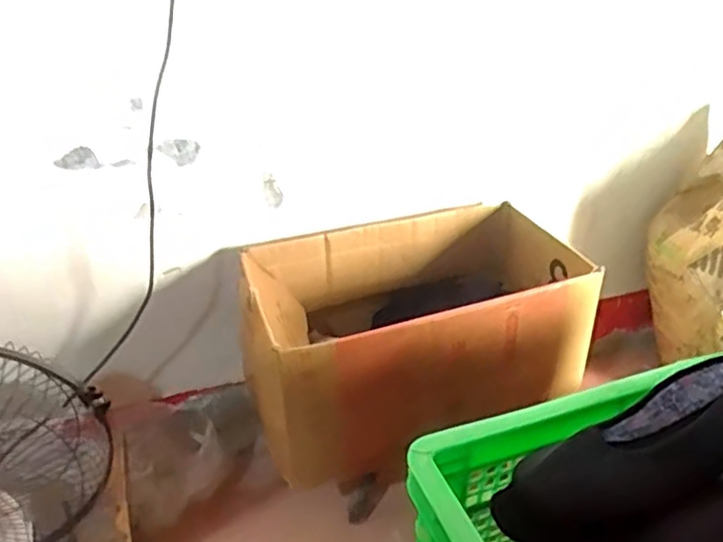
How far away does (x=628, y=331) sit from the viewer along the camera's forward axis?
1.571m

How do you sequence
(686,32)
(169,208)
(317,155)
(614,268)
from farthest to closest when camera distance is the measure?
(614,268) > (686,32) > (317,155) > (169,208)

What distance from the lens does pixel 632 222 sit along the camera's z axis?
1.461m

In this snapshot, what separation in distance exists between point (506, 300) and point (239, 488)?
0.607m

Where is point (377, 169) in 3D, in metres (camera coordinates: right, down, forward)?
(0.030, -0.190, 1.223)

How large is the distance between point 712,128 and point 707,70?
0.128m

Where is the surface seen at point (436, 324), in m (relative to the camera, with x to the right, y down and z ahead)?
(0.104, 0.073, 0.900)

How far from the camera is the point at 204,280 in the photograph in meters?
1.111

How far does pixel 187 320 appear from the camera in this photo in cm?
114.5

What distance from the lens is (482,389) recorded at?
0.997m

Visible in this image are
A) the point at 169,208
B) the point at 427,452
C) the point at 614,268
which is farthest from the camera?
the point at 614,268

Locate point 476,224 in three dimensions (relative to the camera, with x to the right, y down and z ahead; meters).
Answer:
(0.214, -0.086, 1.212)

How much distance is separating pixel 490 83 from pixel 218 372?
0.729 m

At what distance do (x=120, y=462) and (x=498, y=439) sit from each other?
643 mm

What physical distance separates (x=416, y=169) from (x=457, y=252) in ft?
0.611

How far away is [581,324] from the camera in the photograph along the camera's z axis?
1.017 metres

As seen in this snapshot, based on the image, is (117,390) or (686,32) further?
(686,32)

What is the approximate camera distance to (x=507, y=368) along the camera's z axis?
99.5cm

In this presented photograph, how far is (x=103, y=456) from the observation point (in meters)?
0.699

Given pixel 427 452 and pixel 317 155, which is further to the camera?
pixel 317 155

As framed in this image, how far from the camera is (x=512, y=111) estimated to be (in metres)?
1.267

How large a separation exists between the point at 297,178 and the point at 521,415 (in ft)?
2.036
